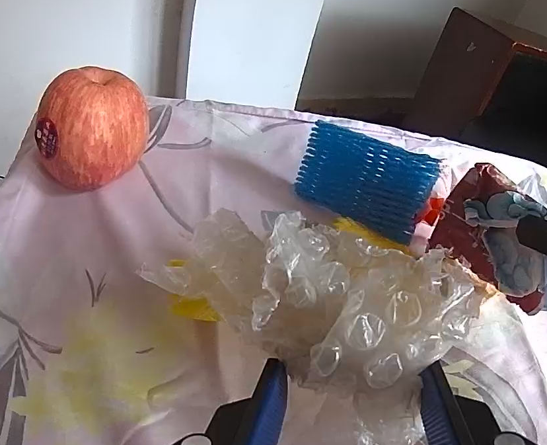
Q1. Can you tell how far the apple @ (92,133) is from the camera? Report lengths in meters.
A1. approx. 0.227 meters

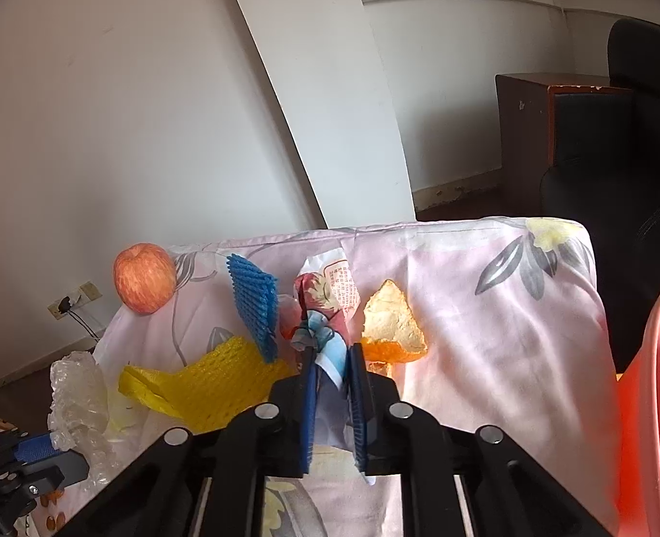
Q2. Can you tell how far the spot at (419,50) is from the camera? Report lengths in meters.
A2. approx. 0.754 meters

